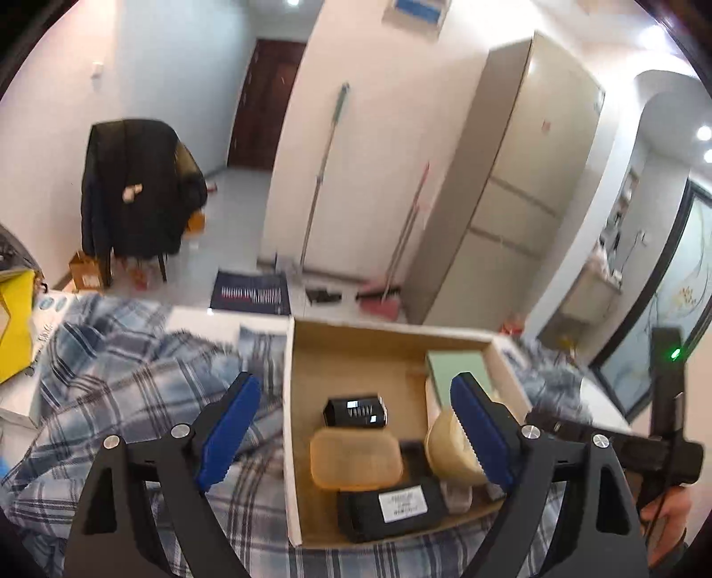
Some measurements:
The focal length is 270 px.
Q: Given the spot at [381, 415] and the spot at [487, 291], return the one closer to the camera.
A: spot at [381, 415]
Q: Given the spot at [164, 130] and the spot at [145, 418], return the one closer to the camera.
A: spot at [145, 418]
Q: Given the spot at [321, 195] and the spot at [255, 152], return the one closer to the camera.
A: spot at [321, 195]
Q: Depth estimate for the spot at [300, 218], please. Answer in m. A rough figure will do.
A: 1.5
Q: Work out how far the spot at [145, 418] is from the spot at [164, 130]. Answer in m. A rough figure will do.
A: 1.2
